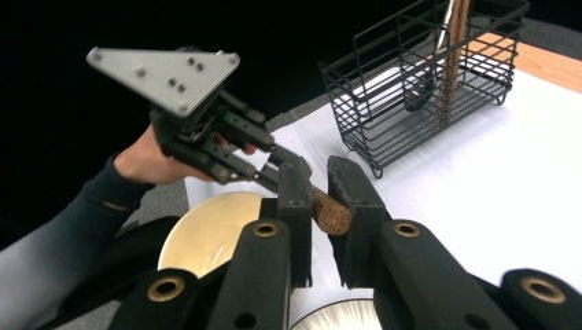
Give me the depth of the surface at (122,21). In cm, please. Leave out the unit. 85.1
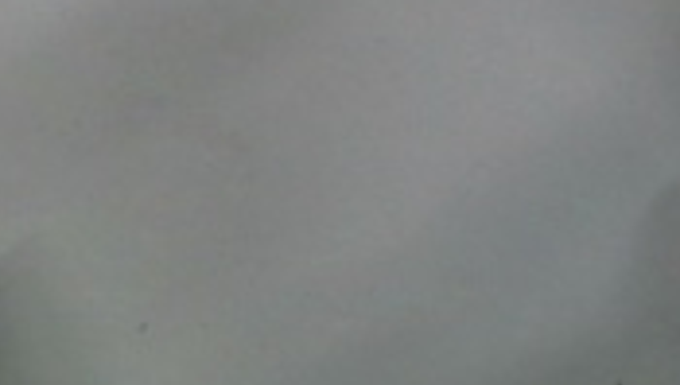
Give me the depth of the surface at (289,130). In cm, please. Leave out the unit. 11.3
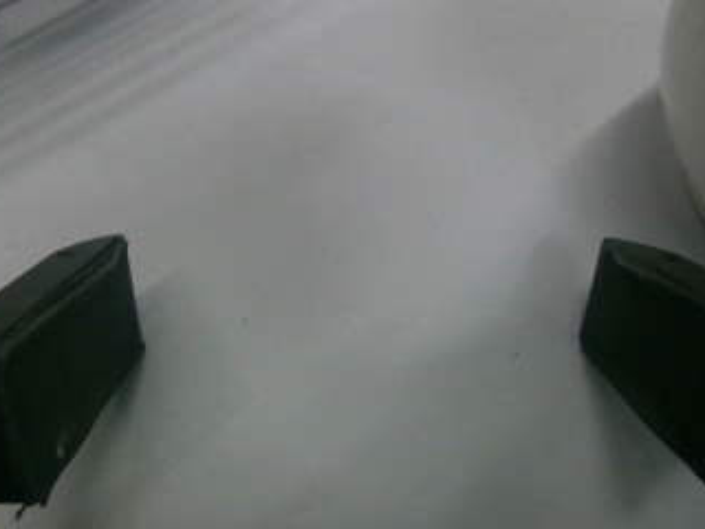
Give me the depth of the surface at (120,338). In cm, please. Leave out the unit. 8.0
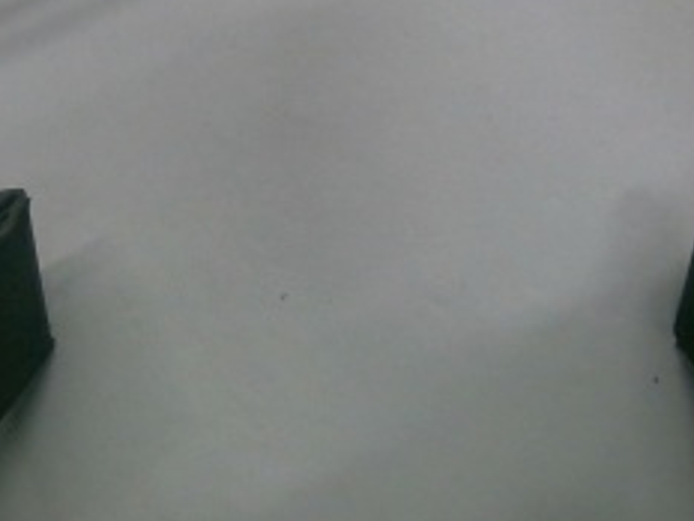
Give me the depth of the surface at (112,55). In cm, please. Leave out the unit. 11.4
